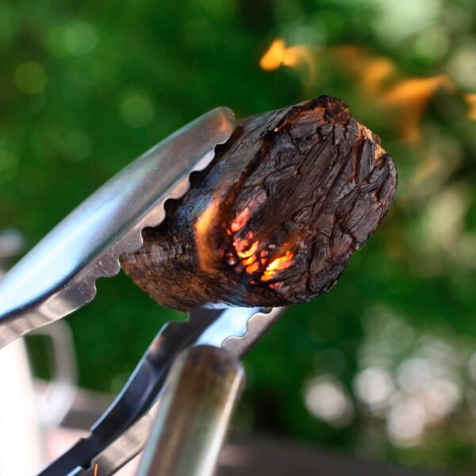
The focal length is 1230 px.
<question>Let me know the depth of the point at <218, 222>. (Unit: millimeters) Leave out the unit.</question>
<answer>332</answer>
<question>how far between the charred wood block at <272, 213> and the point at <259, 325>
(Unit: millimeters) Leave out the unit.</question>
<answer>47</answer>
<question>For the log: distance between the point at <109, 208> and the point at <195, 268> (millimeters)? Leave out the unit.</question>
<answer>30</answer>
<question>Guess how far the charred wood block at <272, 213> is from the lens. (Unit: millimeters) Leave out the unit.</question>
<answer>326</answer>
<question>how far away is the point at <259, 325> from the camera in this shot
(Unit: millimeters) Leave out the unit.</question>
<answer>361</answer>
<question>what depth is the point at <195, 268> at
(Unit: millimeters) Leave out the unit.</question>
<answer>342</answer>
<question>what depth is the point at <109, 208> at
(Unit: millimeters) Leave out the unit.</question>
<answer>331</answer>
